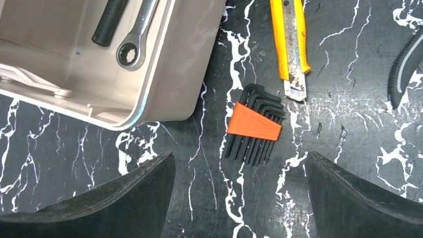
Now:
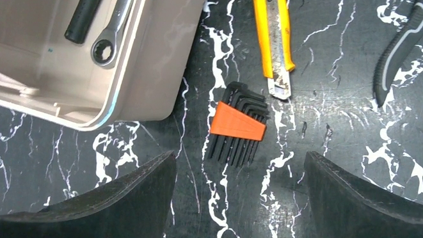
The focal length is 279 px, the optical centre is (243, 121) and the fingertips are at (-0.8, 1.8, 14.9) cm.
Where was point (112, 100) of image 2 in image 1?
[142, 101]
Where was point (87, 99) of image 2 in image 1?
[113, 100]
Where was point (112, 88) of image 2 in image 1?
[142, 90]
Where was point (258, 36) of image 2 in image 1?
[275, 39]
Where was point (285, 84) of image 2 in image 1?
[301, 86]
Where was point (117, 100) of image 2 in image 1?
[146, 102]
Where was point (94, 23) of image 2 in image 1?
[119, 27]
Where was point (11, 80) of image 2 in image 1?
[47, 82]
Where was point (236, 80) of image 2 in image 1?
[253, 82]
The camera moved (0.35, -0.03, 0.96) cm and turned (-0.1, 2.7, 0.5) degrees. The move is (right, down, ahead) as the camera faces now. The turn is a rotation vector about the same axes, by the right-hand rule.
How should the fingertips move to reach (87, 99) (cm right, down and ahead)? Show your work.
Same point in image 1: (113, 100)
Lens distortion: small
Without the rotation = (113, 100) rotated by (0.1, -2.7, -0.5) degrees = (96, 100)
Shift in x = 96 - 87 = 9 px, too small to triangulate
Depth by eye ~ 29.7 cm
Right of the camera = (x - centre x) * depth / focal length = (87 - 243) * 29.7 / 279 = -16.6 cm
Down from the camera = (y - centre y) * depth / focal length = (99 - 121) * 29.7 / 279 = -2.3 cm
From the fingertips = (right, down, depth) - fingertips = (-16.6, -2.3, 29.7) - (-0.8, 1.8, 14.9) = (-15.8, -4.1, 14.8) cm
Between the fingers? no
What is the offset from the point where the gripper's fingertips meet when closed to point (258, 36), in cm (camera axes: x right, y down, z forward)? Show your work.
Same point in image 1: (275, 39)
Lens distortion: small
Without the rotation = (275, 39) rotated by (0.1, -2.7, -0.5) degrees = (261, 39)
Shift in x = 261 - 258 = 3 px, too small to triangulate
Depth by eye ~ 25.4 cm
Right of the camera = (x - centre x) * depth / focal length = (258 - 243) * 25.4 / 279 = 1.4 cm
Down from the camera = (y - centre y) * depth / focal length = (36 - 121) * 25.4 / 279 = -7.7 cm
From the fingertips = (right, down, depth) - fingertips = (1.4, -7.7, 25.4) - (-0.8, 1.8, 14.9) = (2.2, -9.5, 10.5) cm
Between the fingers? no
